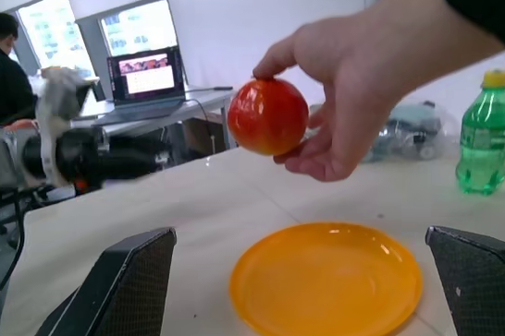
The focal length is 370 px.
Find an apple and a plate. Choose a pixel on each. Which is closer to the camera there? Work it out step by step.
Apple: pixel (268, 114), depth ≈ 26.1 cm
Plate: pixel (326, 282), depth ≈ 39.4 cm
Depths: 26.1 < 39.4
Closer to the camera: apple
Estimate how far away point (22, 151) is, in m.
0.366
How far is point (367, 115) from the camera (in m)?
0.206
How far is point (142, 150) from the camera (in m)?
0.366
